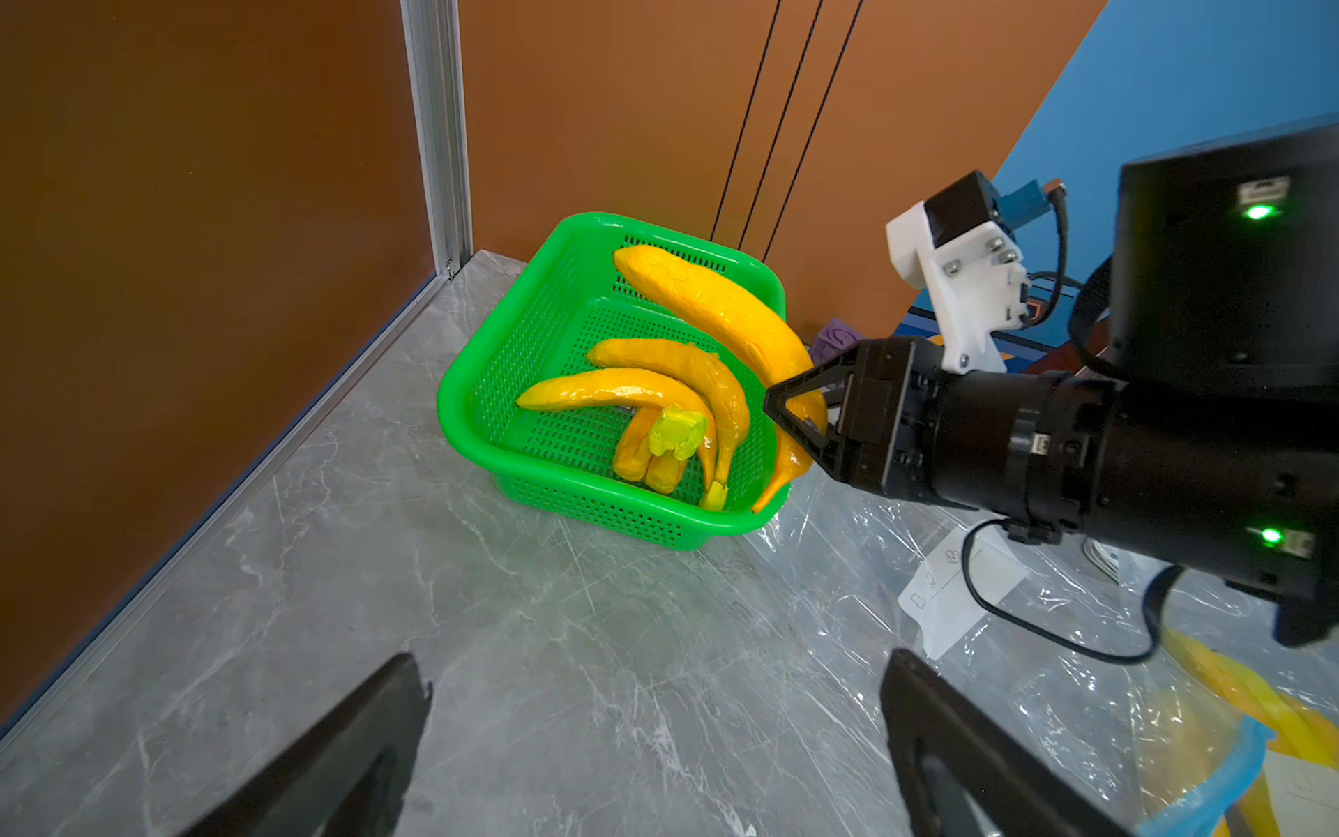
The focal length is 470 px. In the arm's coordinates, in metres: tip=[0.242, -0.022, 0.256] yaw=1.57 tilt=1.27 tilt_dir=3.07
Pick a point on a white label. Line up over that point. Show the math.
White label: pixel (936, 600)
Where the gripper would land: (558, 832)
Error right in the image ≈ 0.286 m
Error up in the image ≈ 0.140 m
Image right, in the arm's axes = (cos(yaw), sin(yaw)) = (cos(1.57), sin(1.57)) = (0.001, 1.000)
Image up, in the arm's axes = (-sin(yaw), cos(yaw)) = (-1.000, 0.001)
Move = error right × image right + error up × image up = 0.286 × (0.001, 1.000) + 0.140 × (-1.000, 0.001) = (-0.140, 0.286) m
Target = tip + move = (0.242, -0.022) + (-0.140, 0.286) = (0.102, 0.264) m
Distance to move = √((-0.140)² + 0.286²) = 0.318 m
Lined up already (within 0.02 m)? 0.318 ≥ 0.02, so no
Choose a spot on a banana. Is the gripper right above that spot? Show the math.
Banana: pixel (690, 289)
Where the gripper would land: (558, 832)
Error right in the image ≈ 0.034 m
Error up in the image ≈ 0.232 m
Image right, in the arm's axes = (cos(yaw), sin(yaw)) = (cos(1.57), sin(1.57)) = (0.001, 1.000)
Image up, in the arm's axes = (-sin(yaw), cos(yaw)) = (-1.000, 0.001)
Move = error right × image right + error up × image up = 0.034 × (0.001, 1.000) + 0.232 × (-1.000, 0.001) = (-0.232, 0.034) m
Target = tip + move = (0.242, -0.022) + (-0.232, 0.034) = (0.010, 0.012) m
Distance to move = √((-0.232)² + 0.034²) = 0.234 m
Lined up (within 0.02 m)? 0.234 ≥ 0.02, so no
